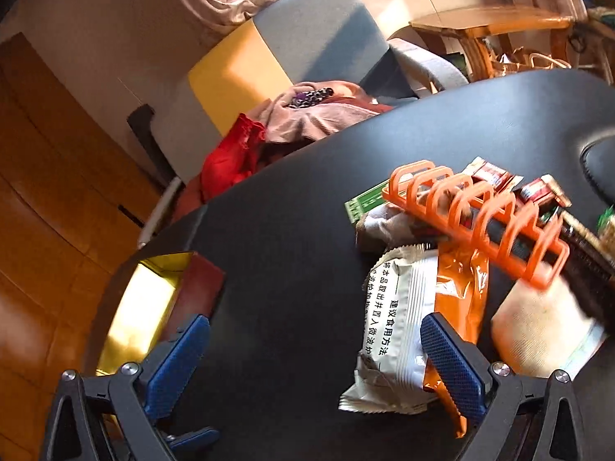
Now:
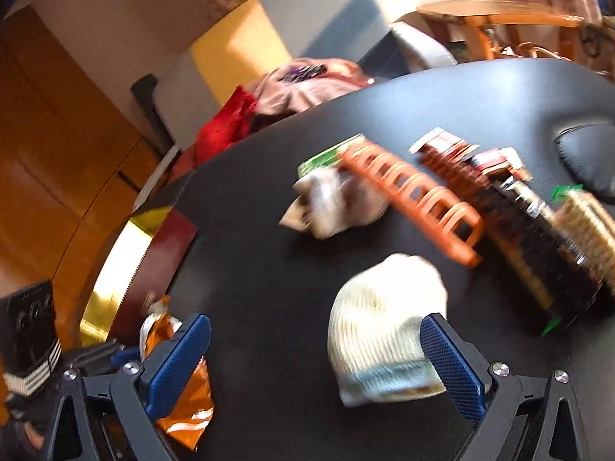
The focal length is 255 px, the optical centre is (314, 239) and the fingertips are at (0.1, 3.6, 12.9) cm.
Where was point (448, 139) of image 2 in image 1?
[494, 171]
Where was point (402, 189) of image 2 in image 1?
[477, 224]
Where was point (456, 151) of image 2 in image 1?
[503, 182]
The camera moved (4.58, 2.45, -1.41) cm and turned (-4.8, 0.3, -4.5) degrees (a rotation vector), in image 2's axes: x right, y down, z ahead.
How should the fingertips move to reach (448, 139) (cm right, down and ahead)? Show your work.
In image 1: (494, 171)
Lens distortion: too large to triangulate
Estimated depth ≈ 19.2 cm
Right of the camera ≈ 12.0 cm
Down from the camera ≈ -9.0 cm
From the fingertips = (right, down, depth) - fingertips = (12.0, -9.0, 19.2) - (0.1, 3.6, 12.9) = (11.9, -12.6, 6.3) cm
Between the fingers? no
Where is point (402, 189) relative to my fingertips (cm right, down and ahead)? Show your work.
In image 1: (477, 224)
Lens distortion: too large to triangulate
Estimated depth ≈ 14.8 cm
Right of the camera ≈ 5.4 cm
Down from the camera ≈ -3.1 cm
From the fingertips = (right, down, depth) - fingertips = (5.4, -3.1, 14.8) - (0.1, 3.6, 12.9) = (5.3, -6.7, 1.9) cm
Between the fingers? no
